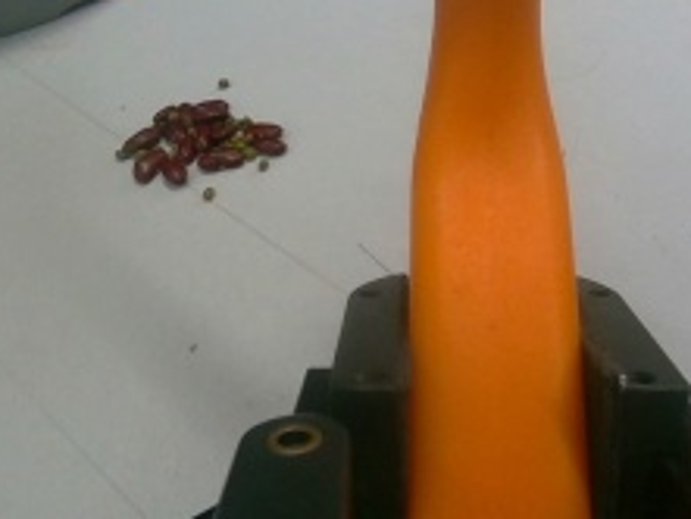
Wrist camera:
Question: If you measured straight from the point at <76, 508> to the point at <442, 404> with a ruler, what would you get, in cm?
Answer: Approx. 15.5 centimetres.

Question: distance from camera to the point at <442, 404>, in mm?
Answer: Approx. 82 millimetres.

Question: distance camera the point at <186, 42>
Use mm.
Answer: Approx. 343 millimetres.

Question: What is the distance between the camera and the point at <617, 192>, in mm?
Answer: Approx. 250 millimetres.

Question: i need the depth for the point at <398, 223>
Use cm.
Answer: Approx. 25.3 centimetres.

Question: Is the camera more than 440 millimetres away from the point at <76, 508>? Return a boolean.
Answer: False

